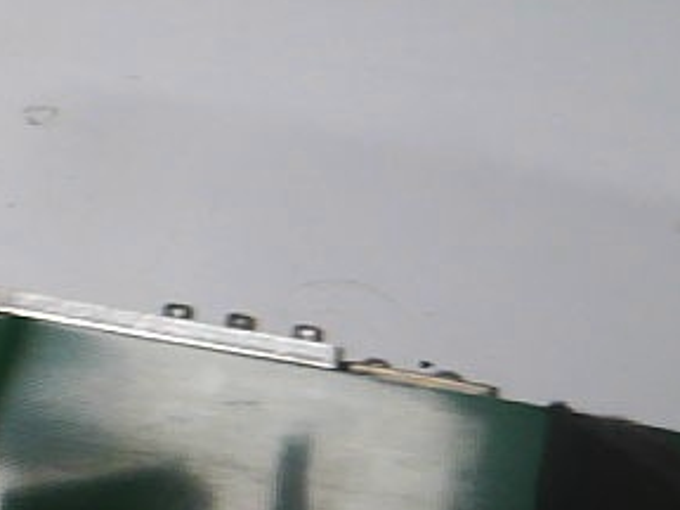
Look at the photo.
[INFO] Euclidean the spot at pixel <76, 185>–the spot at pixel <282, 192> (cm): 5.7
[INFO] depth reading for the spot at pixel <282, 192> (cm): 32.4
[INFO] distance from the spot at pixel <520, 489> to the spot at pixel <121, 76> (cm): 16.0
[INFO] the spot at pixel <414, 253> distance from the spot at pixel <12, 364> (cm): 13.0
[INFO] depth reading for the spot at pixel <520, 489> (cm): 24.6
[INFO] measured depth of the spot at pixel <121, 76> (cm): 32.4
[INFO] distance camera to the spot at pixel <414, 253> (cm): 32.6
